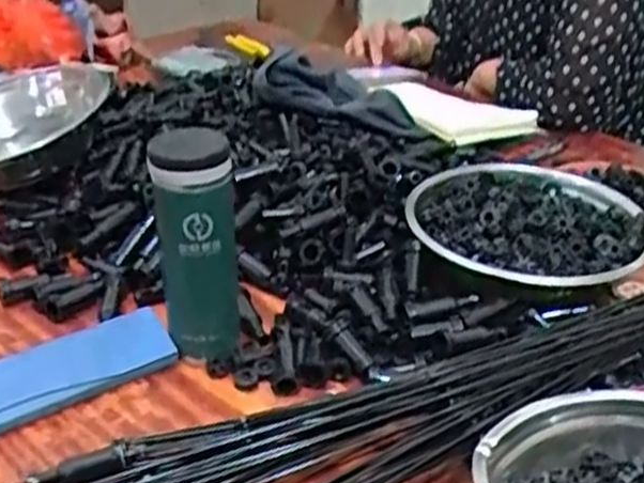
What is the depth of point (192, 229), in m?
0.602
